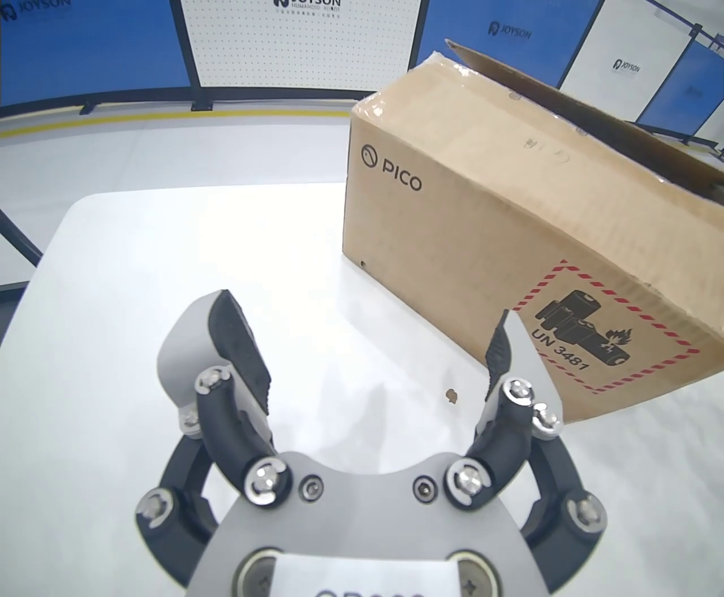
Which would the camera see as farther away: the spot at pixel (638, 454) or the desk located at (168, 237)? the desk located at (168, 237)
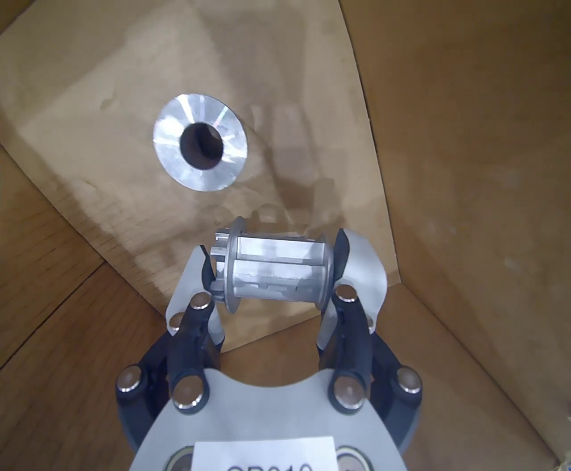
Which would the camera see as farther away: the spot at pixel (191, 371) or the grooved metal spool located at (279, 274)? the grooved metal spool located at (279, 274)
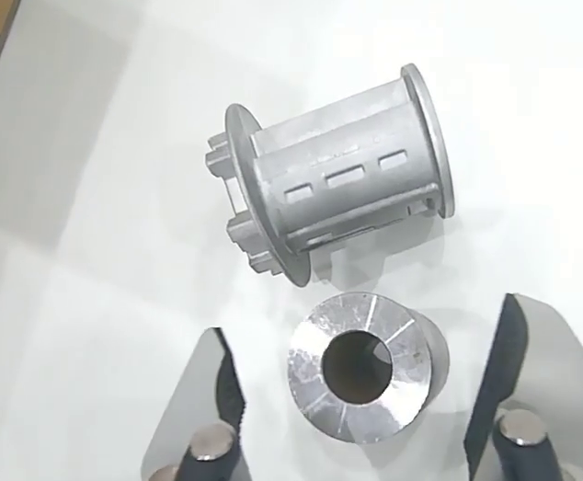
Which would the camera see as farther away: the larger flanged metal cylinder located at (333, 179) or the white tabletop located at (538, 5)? the white tabletop
